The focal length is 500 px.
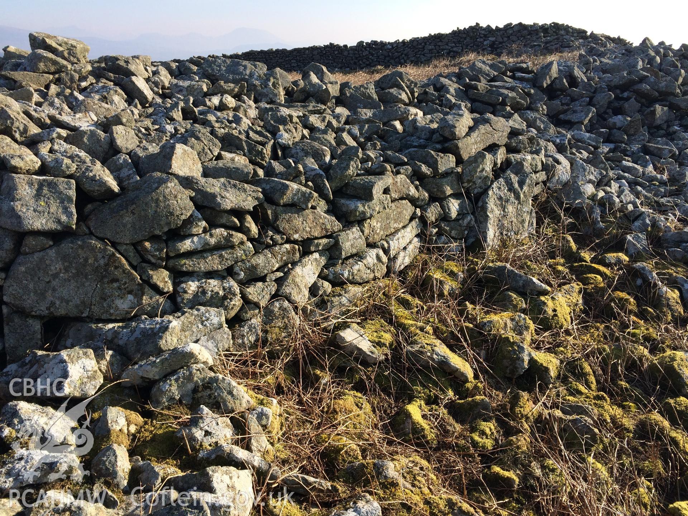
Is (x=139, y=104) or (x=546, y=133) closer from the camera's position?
(x=139, y=104)

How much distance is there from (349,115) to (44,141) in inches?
137

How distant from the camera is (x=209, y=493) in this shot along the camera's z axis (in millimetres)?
2361

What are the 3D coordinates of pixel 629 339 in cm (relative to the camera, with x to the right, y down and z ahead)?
(271, 77, 472)

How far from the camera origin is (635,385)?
4.30 m

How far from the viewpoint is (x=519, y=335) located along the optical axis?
447cm

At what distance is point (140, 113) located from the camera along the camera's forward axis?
5.12 m

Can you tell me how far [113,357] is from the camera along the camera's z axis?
3.21 m

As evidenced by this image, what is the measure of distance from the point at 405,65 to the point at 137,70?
45.8 feet

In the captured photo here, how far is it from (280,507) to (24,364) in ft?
5.93

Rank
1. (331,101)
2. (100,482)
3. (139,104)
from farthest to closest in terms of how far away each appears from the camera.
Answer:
(331,101) → (139,104) → (100,482)

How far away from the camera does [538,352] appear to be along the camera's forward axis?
14.2 feet

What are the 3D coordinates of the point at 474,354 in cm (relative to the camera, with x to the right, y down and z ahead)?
(112, 83, 425)

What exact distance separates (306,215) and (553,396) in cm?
253

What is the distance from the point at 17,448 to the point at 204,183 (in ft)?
7.23

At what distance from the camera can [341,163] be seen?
4.89 metres

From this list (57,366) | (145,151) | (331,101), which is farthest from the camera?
(331,101)

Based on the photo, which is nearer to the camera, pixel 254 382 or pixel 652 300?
pixel 254 382

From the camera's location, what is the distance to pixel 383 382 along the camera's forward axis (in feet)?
12.9

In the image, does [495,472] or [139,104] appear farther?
[139,104]

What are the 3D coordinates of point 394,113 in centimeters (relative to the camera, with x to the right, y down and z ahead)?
(66, -187, 644)

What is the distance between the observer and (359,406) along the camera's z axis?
146 inches

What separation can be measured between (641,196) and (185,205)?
597 centimetres
